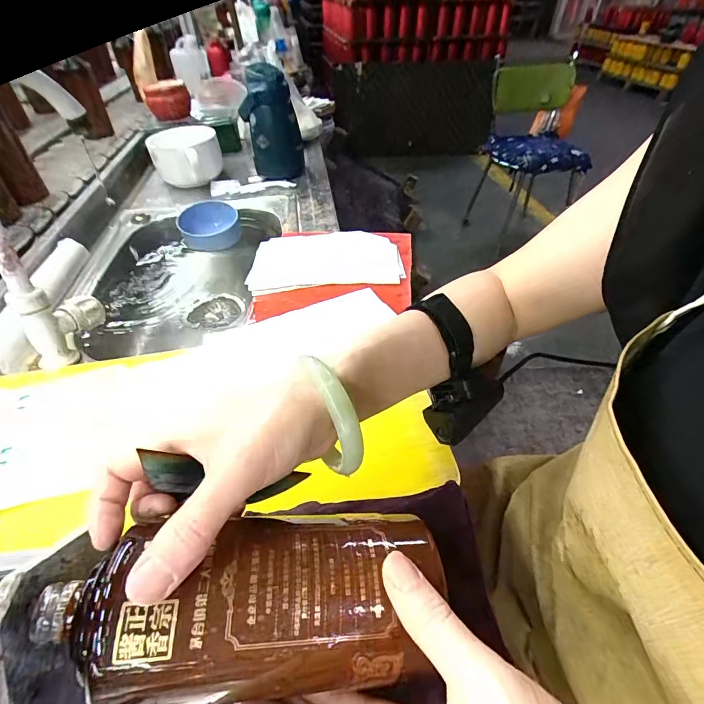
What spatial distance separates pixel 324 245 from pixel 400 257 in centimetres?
14.1

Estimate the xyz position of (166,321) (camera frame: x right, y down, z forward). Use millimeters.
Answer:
(-279, -46, 574)

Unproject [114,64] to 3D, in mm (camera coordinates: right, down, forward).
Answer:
(-1003, -1212, 1604)

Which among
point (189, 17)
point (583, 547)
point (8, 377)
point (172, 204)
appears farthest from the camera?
point (189, 17)

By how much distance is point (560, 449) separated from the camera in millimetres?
1037

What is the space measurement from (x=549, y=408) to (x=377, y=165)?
6.757 feet

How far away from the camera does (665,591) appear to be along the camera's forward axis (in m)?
0.161

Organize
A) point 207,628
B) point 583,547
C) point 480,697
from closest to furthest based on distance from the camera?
point 480,697 → point 207,628 → point 583,547

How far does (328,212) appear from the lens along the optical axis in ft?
2.335

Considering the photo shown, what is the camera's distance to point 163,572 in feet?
0.515

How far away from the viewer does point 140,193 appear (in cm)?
79.1

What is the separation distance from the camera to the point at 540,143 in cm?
185.8

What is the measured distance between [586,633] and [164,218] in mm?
844

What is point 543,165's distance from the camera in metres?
1.768

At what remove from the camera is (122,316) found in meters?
0.554

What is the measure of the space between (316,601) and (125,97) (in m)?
1.787

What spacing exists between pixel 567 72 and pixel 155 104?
6.562 ft

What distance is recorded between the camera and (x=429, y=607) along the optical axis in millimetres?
165

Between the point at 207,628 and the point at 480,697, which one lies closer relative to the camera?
the point at 480,697

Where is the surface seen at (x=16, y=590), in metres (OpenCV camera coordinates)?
(-0.152, 0.108, 0.172)

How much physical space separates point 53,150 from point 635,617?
4.508ft

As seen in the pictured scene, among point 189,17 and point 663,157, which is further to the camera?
point 189,17

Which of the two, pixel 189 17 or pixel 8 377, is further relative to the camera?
pixel 189 17
